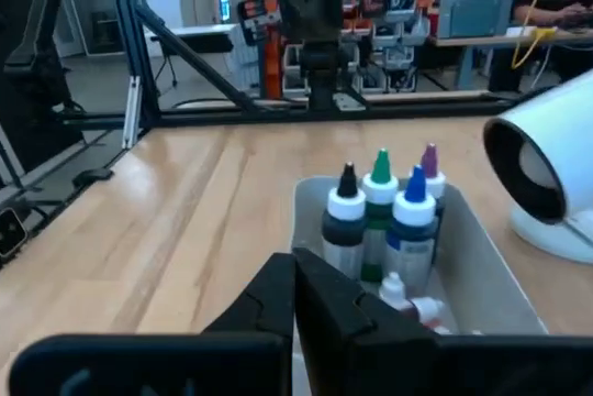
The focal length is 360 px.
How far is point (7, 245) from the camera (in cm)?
38.4
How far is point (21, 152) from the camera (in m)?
2.50
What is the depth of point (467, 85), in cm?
227.4
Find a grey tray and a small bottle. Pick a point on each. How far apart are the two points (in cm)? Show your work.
Grey tray: pixel (473, 284), depth ≈ 24.9 cm
Small bottle: pixel (345, 215), depth ≈ 26.7 cm
Gap in the image plane ≈ 9.8 cm
Depth gap = 26.7 - 24.9 = 1.8 cm
Total distance = sqrt(gap in the image plane^2 + depth gap^2) = sqrt(9.8^2 + 1.8^2) = 10.0 cm
